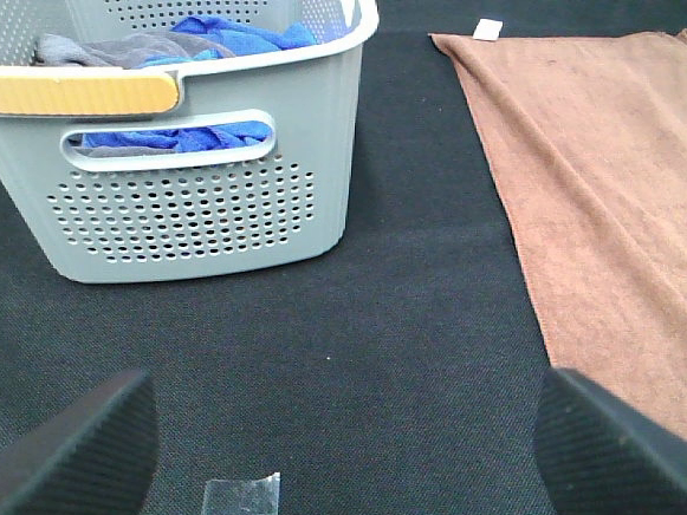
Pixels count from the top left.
Lateral shift needed to align the end effector with the basket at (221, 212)? (in cm) A rough figure will do.
Answer:
8cm left.
Determine if the end effector, advanced 14cm along its pointing direction, would still be short of the basket.
Answer:
Yes.
